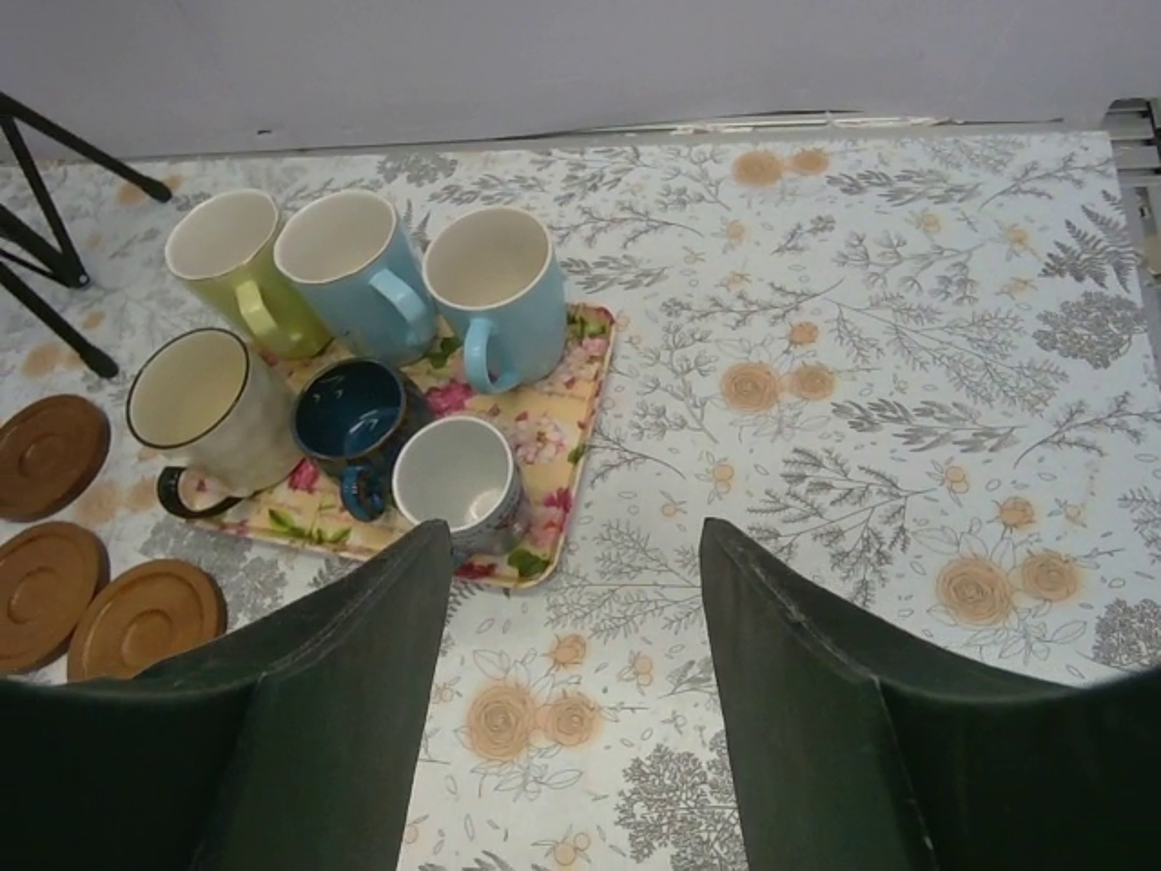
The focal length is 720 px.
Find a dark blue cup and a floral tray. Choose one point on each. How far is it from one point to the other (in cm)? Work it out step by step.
Dark blue cup: pixel (360, 409), depth ≈ 50.0 cm
Floral tray: pixel (546, 418), depth ≈ 49.6 cm
Gap in the image plane ≈ 13.2 cm
Depth gap = 50.0 - 49.6 = 0.4 cm
Total distance = √(gap in the image plane² + depth gap²) = √(13.2² + 0.4²) = 13.2 cm
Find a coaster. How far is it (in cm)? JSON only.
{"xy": [55, 567], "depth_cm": 51.3}
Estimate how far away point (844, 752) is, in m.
0.068
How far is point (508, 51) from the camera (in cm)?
58.8
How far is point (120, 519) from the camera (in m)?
0.531
